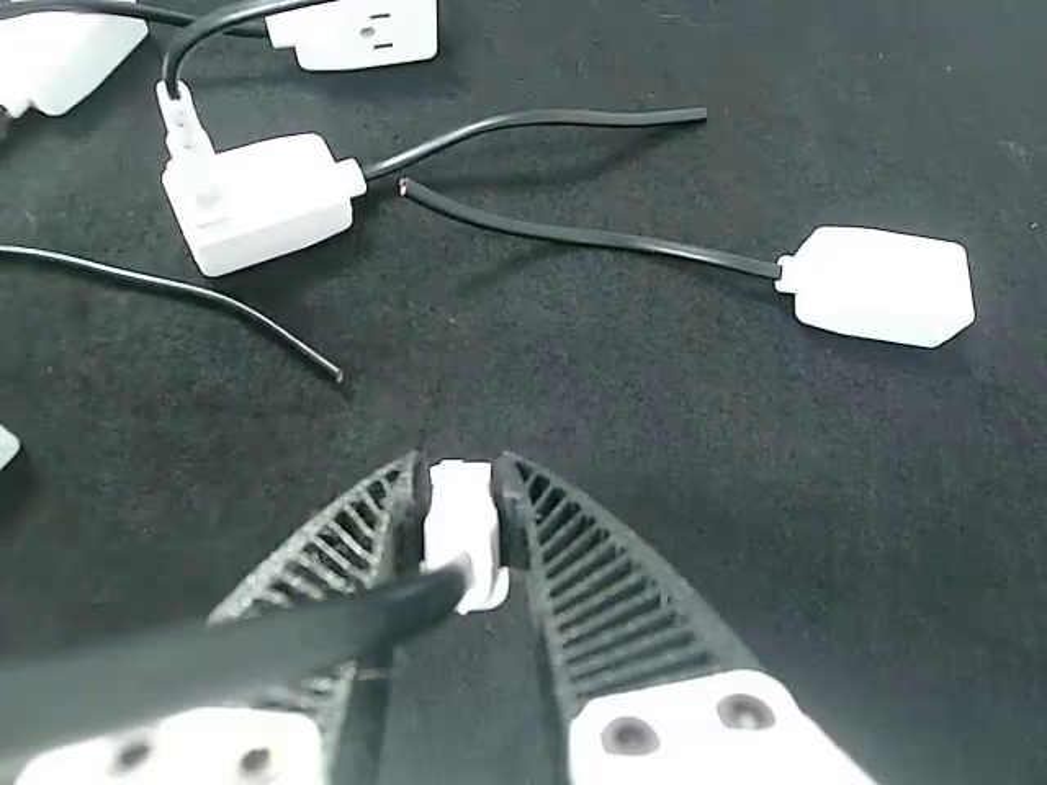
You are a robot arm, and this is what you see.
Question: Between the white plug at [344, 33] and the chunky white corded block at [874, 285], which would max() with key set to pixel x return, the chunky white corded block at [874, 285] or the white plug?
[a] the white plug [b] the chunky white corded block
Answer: b

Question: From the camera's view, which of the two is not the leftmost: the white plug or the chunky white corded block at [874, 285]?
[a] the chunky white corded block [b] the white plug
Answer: a

